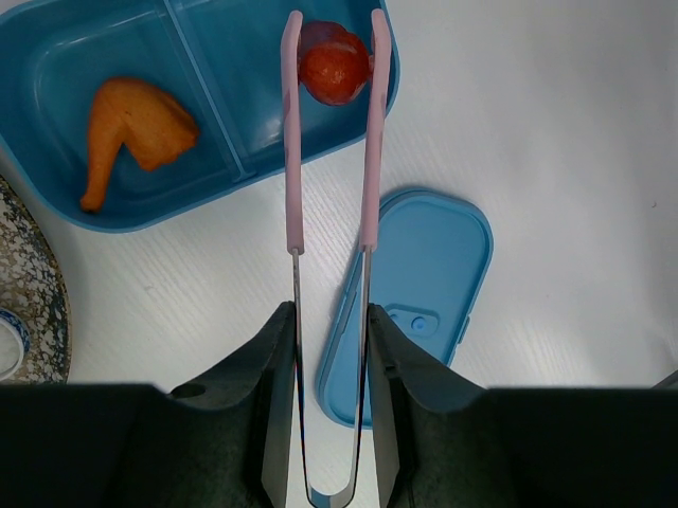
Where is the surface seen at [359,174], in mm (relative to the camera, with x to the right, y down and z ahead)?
(12, -54, 267)

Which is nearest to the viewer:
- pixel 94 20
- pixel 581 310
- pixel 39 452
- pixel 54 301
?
pixel 39 452

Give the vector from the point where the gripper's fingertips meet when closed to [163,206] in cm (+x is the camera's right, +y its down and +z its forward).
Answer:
(-9.3, -4.7, 7.1)

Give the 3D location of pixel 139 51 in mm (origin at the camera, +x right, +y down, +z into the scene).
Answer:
(-105, -108, 214)

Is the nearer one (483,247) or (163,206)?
(163,206)

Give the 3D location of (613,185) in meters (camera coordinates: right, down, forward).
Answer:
(0.216, -0.057, 0.322)

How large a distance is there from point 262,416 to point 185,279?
210 mm

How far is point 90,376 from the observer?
0.26 m

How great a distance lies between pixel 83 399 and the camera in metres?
0.03

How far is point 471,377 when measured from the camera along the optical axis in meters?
0.34

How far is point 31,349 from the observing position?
0.771 feet

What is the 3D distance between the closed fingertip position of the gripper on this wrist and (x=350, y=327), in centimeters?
14.4

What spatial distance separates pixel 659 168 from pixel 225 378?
387 mm

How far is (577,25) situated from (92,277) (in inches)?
13.87

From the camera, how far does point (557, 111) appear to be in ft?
0.95

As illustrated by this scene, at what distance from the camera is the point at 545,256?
32.5cm

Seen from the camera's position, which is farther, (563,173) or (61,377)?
(563,173)

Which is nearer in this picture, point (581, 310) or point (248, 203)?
point (248, 203)

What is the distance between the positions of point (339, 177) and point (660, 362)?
376 mm

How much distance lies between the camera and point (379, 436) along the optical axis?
9.2 cm

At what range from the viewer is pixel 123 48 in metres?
0.21

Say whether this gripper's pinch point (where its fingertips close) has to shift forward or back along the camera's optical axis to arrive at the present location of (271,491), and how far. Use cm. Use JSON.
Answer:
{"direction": "back", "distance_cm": 7.2}

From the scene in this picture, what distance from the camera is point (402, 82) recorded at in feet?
0.84

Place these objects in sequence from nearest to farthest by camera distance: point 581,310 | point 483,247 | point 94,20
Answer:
point 94,20, point 483,247, point 581,310

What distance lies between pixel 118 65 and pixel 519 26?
24.4cm

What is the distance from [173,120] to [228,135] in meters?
0.03

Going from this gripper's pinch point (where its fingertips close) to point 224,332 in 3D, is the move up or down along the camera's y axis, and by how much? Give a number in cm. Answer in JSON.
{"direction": "down", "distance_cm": 3.1}
